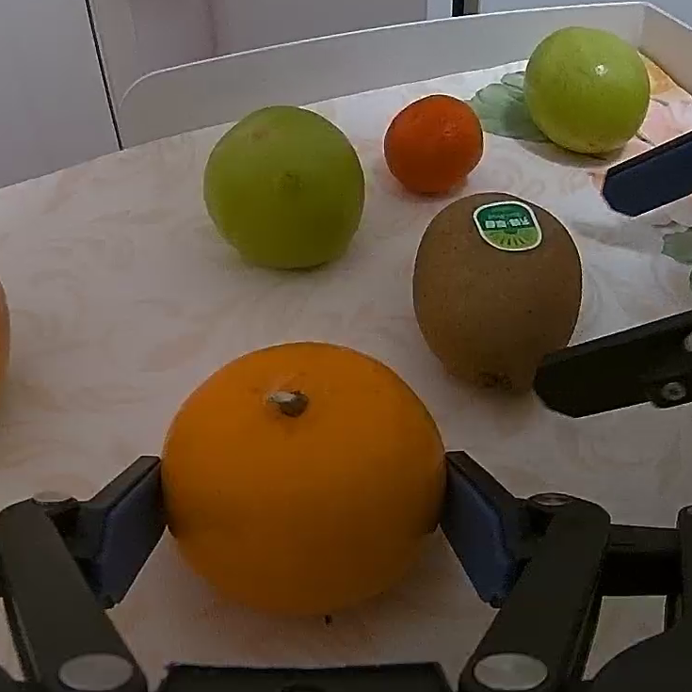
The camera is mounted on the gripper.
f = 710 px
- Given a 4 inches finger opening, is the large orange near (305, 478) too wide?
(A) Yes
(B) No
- B
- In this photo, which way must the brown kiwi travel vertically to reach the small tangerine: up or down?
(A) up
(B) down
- A
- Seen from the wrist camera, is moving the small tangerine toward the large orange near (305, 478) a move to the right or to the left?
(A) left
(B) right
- A
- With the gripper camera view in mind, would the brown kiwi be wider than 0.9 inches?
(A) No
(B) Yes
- B
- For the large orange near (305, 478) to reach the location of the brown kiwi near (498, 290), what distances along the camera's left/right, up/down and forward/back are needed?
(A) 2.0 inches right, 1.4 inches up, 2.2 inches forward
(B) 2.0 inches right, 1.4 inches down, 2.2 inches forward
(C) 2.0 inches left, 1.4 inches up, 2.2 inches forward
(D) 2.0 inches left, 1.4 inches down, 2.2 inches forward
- A
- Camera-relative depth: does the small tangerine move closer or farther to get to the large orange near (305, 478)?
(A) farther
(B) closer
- B
